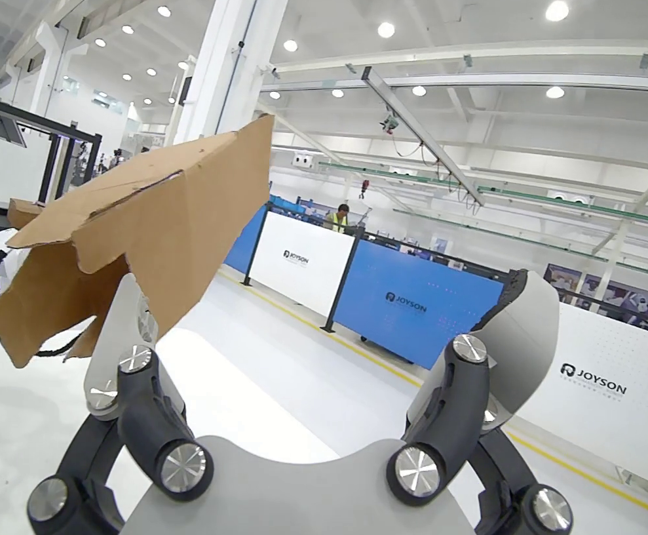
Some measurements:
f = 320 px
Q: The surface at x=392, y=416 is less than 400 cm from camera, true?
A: yes
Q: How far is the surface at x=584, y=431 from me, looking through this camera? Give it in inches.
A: The depth is 80.5 in.
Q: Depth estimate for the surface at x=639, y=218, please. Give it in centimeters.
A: Maybe 408.2 cm.
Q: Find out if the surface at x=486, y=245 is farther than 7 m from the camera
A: no
